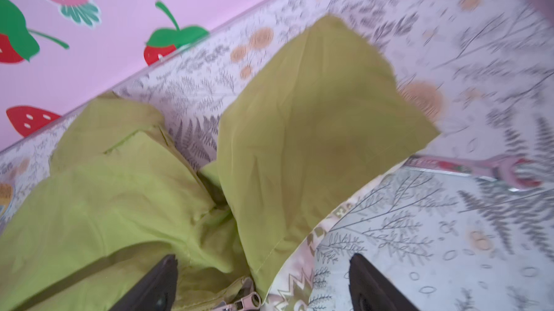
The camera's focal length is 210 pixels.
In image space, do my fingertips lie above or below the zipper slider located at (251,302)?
above
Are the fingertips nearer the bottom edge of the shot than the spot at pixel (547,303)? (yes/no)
no
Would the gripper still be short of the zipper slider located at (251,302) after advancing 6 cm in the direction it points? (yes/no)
no
